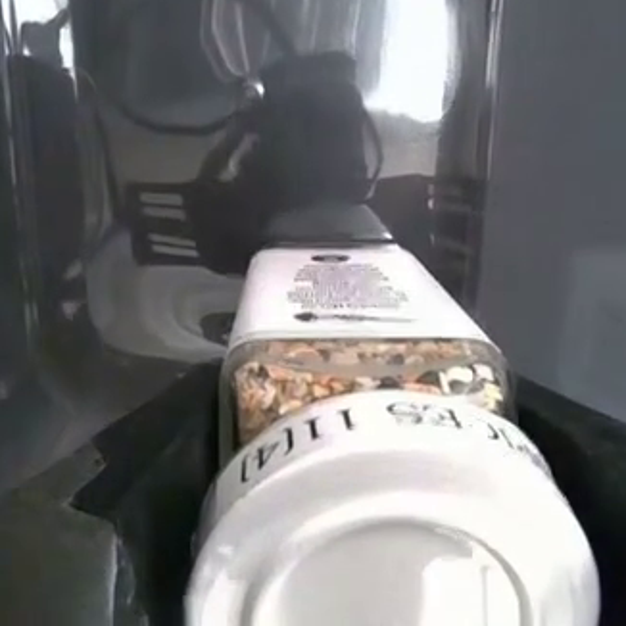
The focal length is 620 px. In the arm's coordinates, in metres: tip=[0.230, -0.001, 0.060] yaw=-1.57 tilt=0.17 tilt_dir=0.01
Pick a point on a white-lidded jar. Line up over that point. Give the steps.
White-lidded jar: pixel (369, 454)
Where the gripper would land: (355, 386)
Gap right in the picture: about -0.003 m
Gap up in the picture: about 0.010 m, ignoring height (the point only appears below the landing spot because of the viewpoint)
Picture right, in the arm's axes = (cos(yaw), sin(yaw)) = (cos(-1.57), sin(-1.57)) = (0.001, -1.000)
Picture up, in the arm's axes = (-sin(yaw), cos(yaw)) = (1.000, 0.001)
Move = gap right * picture right + gap up * picture up = -0.003 * (0.001, -1.000) + 0.010 * (1.000, 0.001) = (0.010, 0.003) m
Target = tip + move = (0.230, -0.001) + (0.010, 0.003) = (0.240, 0.002) m
Distance to move = sqrt(0.010^2 + 0.003^2) = 0.010 m
Already lined up (within 0.02 m)? 0.010 < 0.02, so yes
